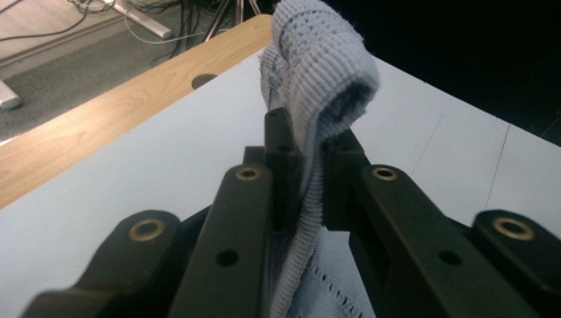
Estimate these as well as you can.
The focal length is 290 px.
Q: How far does the surface at [417, 157] lie from the point of view of this shot? Roughly is fine. Answer in a sentence.
A: Seen from the camera, the surface at [417, 157] lies at a depth of 385 millimetres.
Q: What's nearer the camera in this picture, the surface at [250, 115] or the surface at [40, 122]? Answer in a sentence.
A: From the camera's viewpoint, the closer of the surface at [250, 115] and the surface at [40, 122] is the surface at [250, 115].
Q: i need the depth for the surface at [380, 220]
Roughly is fine. Answer in a sentence.
A: Measured from the camera, the surface at [380, 220] is 68 millimetres away.
